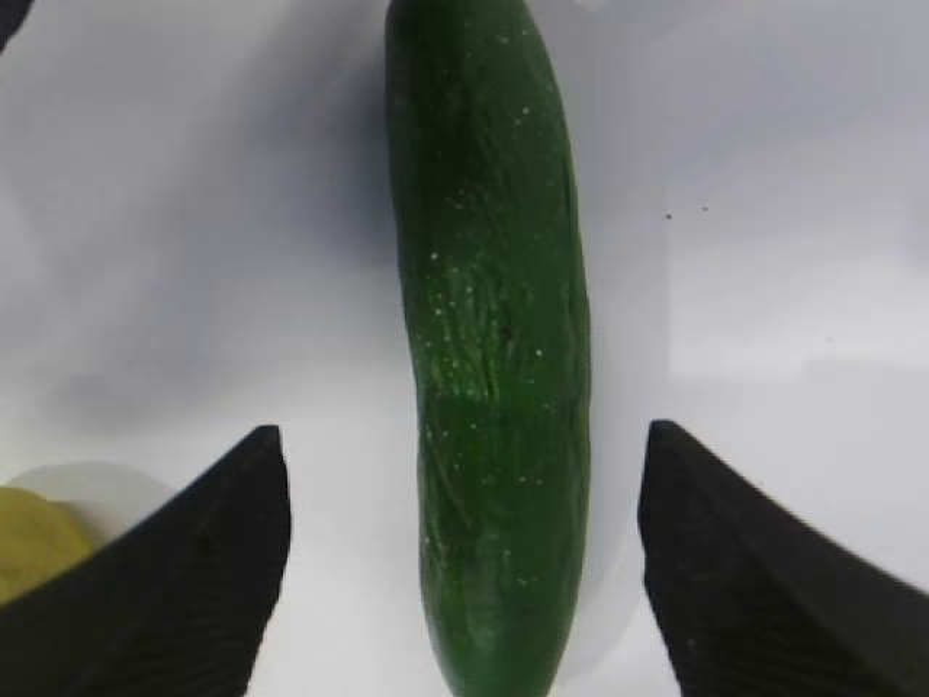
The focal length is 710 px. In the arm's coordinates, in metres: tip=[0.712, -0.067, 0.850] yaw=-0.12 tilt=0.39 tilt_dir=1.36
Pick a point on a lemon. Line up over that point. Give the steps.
Lemon: at (37, 542)
Where the gripper would land: (452, 431)
Error right in the picture ≈ -0.098 m
Error up in the picture ≈ -0.028 m
Picture right, in the arm's axes = (cos(yaw), sin(yaw)) = (cos(-0.12), sin(-0.12)) = (0.993, -0.120)
Picture up, in the arm's axes = (-sin(yaw), cos(yaw)) = (0.120, 0.993)
Move = error right * picture right + error up * picture up = -0.098 * (0.993, -0.120) + (-0.028) * (0.120, 0.993) = (-0.101, -0.016) m
Goal = tip + move = (0.712, -0.067) + (-0.101, -0.016) = (0.611, -0.083) m
Length of the move = sqrt((-0.101)^2 + (-0.016)^2) = 0.102 m
Lined up to begin with (within 0.02 m)? 0.102 >= 0.02, so no
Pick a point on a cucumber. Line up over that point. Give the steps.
Cucumber: at (492, 334)
Where the gripper would land: (452, 431)
Error right in the picture ≈ 0.009 m
Error up in the picture ≈ 0.021 m
Picture right, in the arm's axes = (cos(yaw), sin(yaw)) = (cos(-0.12), sin(-0.12)) = (0.993, -0.120)
Picture up, in the arm's axes = (-sin(yaw), cos(yaw)) = (0.120, 0.993)
Move = error right * picture right + error up * picture up = 0.009 * (0.993, -0.120) + 0.021 * (0.120, 0.993) = (0.011, 0.020) m
Goal = tip + move = (0.712, -0.067) + (0.011, 0.020) = (0.723, -0.047) m
Length of the move = sqrt(0.011^2 + 0.020^2) = 0.023 m
Lined up to begin with (within 0.02 m)? 0.023 >= 0.02, so no
